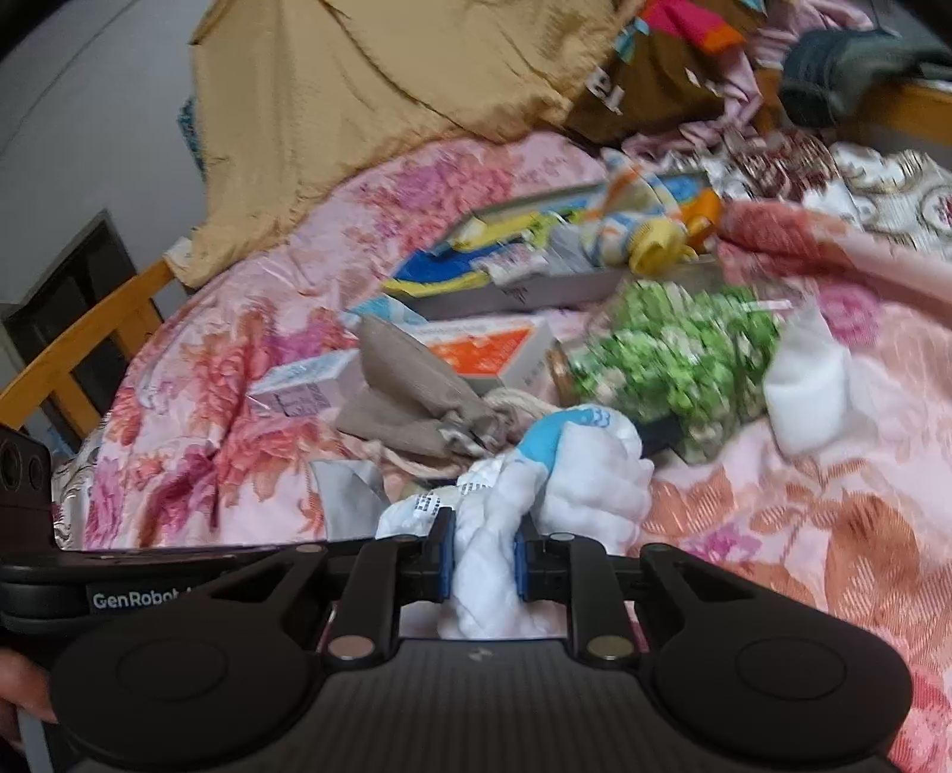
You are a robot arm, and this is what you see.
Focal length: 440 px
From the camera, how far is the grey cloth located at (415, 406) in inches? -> Around 11.7 inches.
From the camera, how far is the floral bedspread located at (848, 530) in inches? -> Around 5.3 inches.
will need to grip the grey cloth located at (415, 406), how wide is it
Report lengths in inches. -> Around 2.6 inches.
